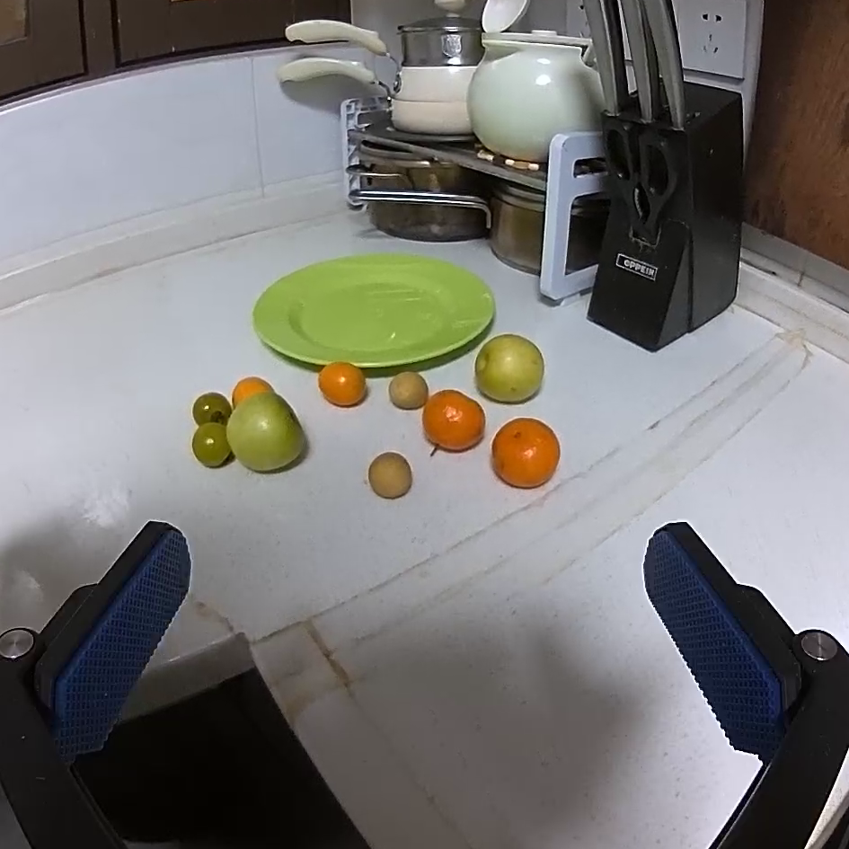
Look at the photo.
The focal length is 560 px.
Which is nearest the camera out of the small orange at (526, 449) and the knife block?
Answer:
the small orange
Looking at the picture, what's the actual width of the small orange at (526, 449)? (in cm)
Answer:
roughly 4.1 cm
